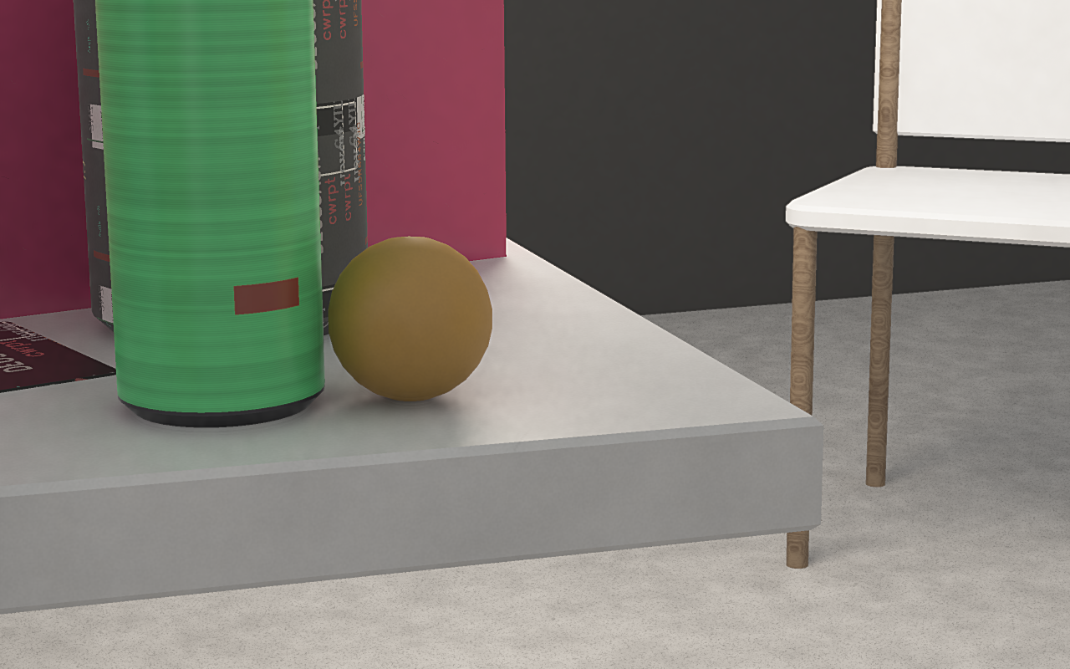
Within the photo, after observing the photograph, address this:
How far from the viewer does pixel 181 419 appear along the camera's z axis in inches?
18.10

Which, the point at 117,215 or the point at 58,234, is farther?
the point at 58,234

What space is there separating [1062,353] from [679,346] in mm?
3101

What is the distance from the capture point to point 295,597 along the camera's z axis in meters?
2.253

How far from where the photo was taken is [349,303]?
46.9 cm

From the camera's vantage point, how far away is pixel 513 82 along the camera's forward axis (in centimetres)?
366.6

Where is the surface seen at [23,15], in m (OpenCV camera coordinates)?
(-0.159, -0.099, 0.580)

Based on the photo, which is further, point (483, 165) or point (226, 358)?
point (483, 165)

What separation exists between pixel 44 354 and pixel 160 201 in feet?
0.366

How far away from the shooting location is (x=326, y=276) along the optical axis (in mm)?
554

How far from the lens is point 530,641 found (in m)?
2.109

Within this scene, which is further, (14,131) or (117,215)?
(14,131)

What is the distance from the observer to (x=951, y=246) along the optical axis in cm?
408.9

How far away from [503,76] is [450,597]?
1622 millimetres

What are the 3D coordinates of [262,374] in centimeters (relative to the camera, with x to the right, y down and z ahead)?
(-6.7, 1.0, 45.9)

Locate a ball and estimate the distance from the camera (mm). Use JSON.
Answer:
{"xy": [410, 319], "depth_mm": 463}

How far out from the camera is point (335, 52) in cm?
54.6

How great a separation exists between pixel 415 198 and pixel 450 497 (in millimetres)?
245
